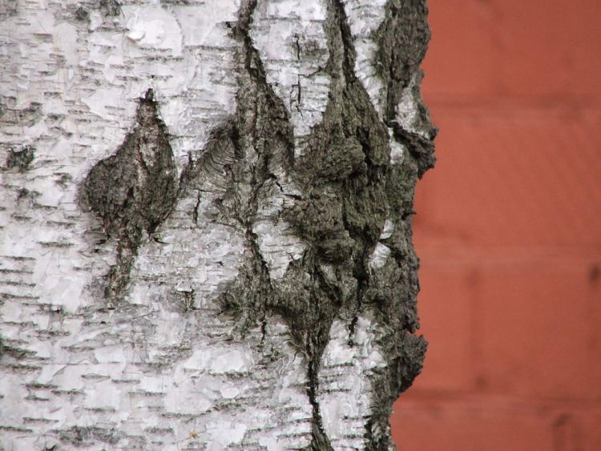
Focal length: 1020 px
- Tell me the distance between the camera and the brick @ (445,331).
- Looks like 552 mm.
